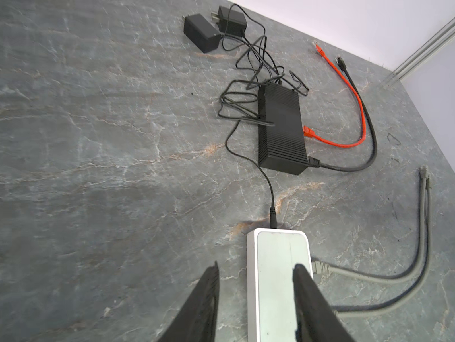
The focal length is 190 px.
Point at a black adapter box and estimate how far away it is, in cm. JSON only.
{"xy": [281, 143], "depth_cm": 26.9}
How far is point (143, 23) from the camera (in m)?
0.296
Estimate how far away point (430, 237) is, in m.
0.360
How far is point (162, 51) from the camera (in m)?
0.288
